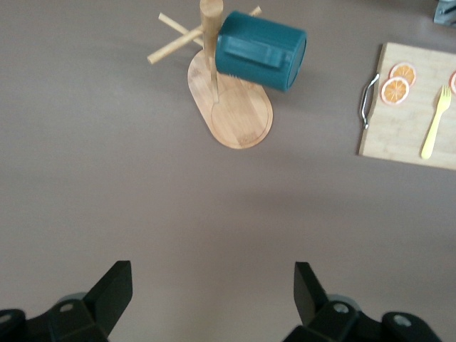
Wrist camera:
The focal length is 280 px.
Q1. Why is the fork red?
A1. The fork isn't red; it's yellow.

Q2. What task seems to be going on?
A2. Possibly handling a mug on a rack

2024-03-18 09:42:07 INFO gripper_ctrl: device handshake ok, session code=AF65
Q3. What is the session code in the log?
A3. AF65

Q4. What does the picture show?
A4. A robot gripper's two black fingers point toward a grey surface with a teal mug hanging on a wooden stand and a board holding citrus slices and a yellow fork.

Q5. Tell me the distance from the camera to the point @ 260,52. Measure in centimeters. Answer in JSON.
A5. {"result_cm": 32.5}

